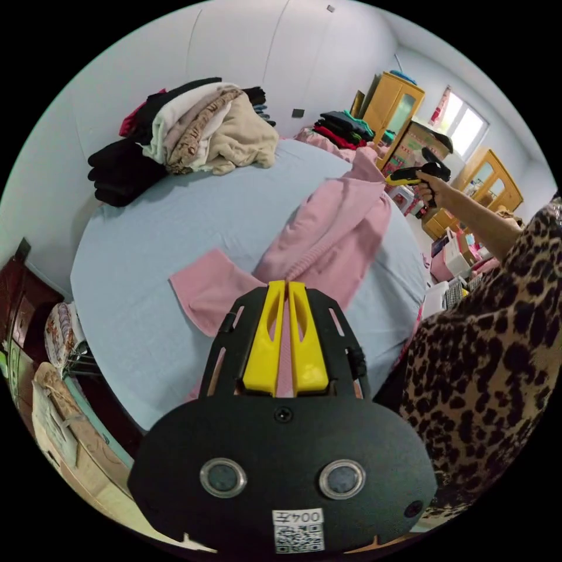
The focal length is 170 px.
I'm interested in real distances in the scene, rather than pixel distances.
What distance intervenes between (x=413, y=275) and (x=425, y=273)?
101 mm

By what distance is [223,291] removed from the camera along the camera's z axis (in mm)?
326

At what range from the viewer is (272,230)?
421mm

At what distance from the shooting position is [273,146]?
623mm

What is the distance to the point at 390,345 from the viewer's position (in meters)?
0.339

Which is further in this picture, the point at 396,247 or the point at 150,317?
the point at 396,247

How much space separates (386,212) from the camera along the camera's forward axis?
1.853ft

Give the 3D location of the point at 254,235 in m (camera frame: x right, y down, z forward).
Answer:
(-0.069, -0.127, 0.403)

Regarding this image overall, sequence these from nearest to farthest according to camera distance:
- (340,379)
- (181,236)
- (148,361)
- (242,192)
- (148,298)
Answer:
(340,379), (148,361), (148,298), (181,236), (242,192)

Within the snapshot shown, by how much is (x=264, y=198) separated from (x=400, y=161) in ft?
8.889

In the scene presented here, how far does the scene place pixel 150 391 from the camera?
0.213 meters

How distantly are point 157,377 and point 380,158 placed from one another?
350.2 centimetres

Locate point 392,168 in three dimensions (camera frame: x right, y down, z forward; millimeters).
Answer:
(1743, -1856, 1859)

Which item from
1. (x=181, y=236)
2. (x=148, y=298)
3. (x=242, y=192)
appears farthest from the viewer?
(x=242, y=192)

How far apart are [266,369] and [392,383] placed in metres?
0.378

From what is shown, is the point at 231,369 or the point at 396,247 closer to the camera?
the point at 231,369

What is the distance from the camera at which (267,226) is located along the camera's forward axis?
42.4 centimetres

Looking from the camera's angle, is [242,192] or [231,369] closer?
[231,369]

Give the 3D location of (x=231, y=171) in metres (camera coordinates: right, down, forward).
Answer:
(-0.195, -0.440, 0.528)

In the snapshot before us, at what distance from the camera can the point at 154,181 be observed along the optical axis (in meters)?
0.438

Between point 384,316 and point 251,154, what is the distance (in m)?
0.739

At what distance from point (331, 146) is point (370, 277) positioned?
146.9cm

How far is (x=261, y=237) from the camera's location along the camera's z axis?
1.329 feet
